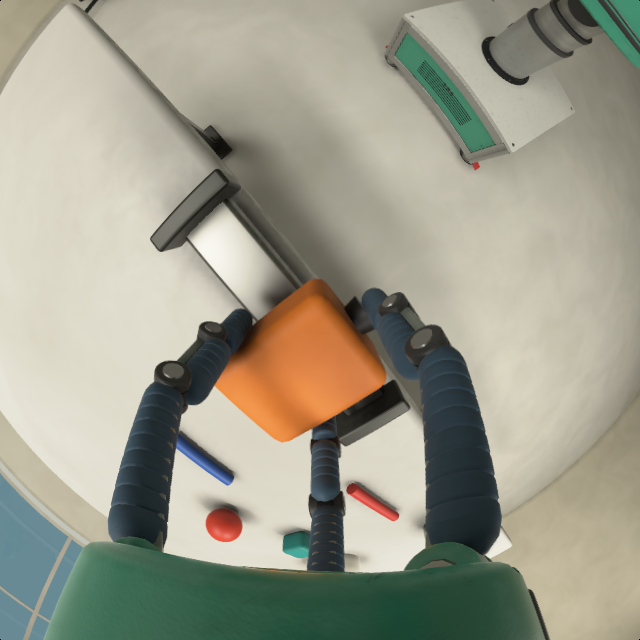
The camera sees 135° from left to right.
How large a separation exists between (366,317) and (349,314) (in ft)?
0.03

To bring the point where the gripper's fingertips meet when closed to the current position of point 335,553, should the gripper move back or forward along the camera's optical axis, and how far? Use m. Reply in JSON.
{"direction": "back", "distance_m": 0.082}

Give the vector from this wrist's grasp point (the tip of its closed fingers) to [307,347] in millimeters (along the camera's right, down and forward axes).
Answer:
(-1, -6, -30)

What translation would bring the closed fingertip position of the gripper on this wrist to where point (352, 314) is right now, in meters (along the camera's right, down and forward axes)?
(0.023, -0.023, -0.012)

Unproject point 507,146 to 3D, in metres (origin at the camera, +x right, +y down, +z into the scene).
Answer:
(0.559, -0.517, 0.558)

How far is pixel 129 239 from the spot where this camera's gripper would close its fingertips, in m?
0.20

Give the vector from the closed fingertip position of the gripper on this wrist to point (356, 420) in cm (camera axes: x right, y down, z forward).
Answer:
(3.7, 6.9, 6.1)

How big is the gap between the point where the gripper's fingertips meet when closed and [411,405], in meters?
0.18

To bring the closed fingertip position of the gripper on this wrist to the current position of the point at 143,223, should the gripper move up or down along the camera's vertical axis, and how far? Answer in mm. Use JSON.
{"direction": "up", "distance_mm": 107}

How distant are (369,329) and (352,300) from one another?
20 millimetres

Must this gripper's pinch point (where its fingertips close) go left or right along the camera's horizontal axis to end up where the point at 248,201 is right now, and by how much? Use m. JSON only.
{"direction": "left", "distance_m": 0.054}

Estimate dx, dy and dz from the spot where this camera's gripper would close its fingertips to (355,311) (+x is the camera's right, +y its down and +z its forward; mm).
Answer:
(25, -25, -13)

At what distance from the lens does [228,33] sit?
24.39 inches

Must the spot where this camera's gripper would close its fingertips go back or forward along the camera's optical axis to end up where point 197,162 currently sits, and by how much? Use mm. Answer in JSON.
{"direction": "forward", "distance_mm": 20}

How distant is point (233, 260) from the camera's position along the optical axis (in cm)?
18.8

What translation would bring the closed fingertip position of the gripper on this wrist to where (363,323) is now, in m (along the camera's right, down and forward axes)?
(0.029, -0.018, -0.013)

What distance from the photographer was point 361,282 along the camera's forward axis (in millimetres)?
1022

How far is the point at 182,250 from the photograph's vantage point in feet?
0.69

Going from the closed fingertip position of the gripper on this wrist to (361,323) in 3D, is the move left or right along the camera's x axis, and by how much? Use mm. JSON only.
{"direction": "right", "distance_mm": 28}
